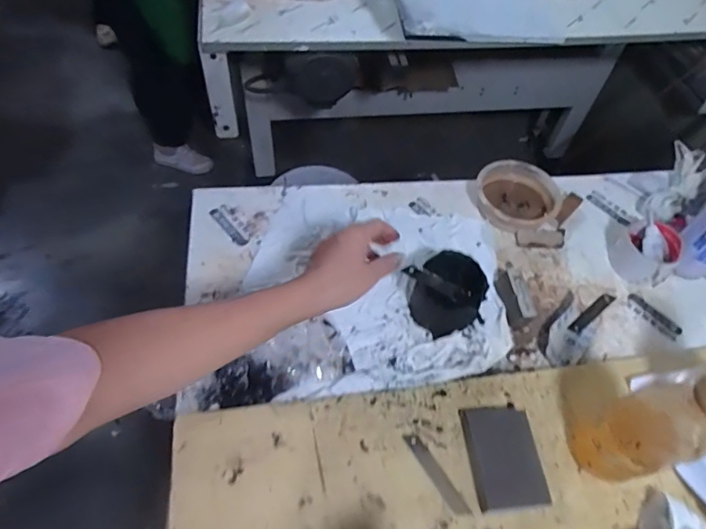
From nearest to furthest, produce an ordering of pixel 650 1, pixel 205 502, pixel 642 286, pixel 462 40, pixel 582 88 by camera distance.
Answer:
pixel 205 502, pixel 642 286, pixel 462 40, pixel 650 1, pixel 582 88

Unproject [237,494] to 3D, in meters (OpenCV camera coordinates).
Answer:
(-0.119, 0.237, 0.505)

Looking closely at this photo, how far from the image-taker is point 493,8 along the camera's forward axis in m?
1.09

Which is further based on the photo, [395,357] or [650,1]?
[650,1]

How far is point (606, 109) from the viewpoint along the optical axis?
5.641 feet

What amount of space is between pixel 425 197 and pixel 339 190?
136 mm

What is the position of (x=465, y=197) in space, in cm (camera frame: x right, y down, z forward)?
(17.9, -10.6, 77.8)

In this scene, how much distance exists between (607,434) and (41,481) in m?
1.38

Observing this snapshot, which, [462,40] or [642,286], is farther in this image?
[462,40]

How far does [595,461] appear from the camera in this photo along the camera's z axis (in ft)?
1.66

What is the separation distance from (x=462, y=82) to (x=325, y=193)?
1036mm

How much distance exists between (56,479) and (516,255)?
129.2cm

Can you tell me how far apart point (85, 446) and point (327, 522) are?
3.694 feet

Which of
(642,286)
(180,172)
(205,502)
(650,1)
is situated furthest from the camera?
(180,172)

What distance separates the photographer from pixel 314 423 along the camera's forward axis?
0.55 metres

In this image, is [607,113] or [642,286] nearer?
[642,286]

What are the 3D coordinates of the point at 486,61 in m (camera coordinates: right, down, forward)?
(0.412, -0.624, 1.499)

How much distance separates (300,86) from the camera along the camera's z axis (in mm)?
1245

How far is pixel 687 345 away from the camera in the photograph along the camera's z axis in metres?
0.65

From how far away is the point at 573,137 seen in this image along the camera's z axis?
1.83 metres

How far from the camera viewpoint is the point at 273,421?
0.55 m

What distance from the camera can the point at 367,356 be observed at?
2.000 ft

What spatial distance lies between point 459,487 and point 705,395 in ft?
0.84
